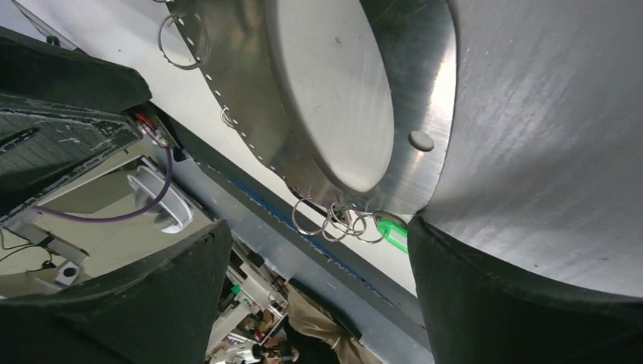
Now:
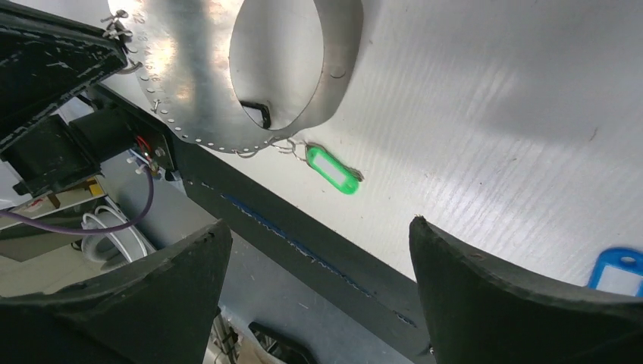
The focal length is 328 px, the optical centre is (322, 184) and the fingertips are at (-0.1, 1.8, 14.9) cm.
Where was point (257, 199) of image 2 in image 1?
[262, 194]
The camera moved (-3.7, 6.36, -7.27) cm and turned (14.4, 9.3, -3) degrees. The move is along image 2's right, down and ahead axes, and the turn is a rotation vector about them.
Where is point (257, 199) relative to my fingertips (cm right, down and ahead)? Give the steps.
Match in image 1: (262, 194)
Lens distortion: small
Without the rotation = (262, 194) rotated by (-14.4, -9.3, 3) degrees = (198, 277)
Shift in y = 277 − 199 = 78 px
Pixels from centre = 277 − 184 = 93 px
Depth = (focal length × move down − pixels from centre × move ahead) ÷ shift = (328 × 6.36 − 93 × (-7.27)) ÷ 78 = (2086.08 − (-676.11)) ÷ 78 = 2762.19 ÷ 78 = 35.4 cm
Right of the camera = (x − centre x) × depth ÷ focal length = (257 − 322) × 35.4 ÷ 328 = -7.0 cm
Down from the camera = (y − centre y) × depth ÷ focal length = (199 − 184) × 35.4 ÷ 328 = 1.6 cm
From the fingertips = (right, down, depth) − fingertips = (-7.0, 1.6, 35.4) − (-0.1, 1.8, 14.9) = (-6.9, -0.2, 20.5) cm
Would the fingertips close on that exact spot? no
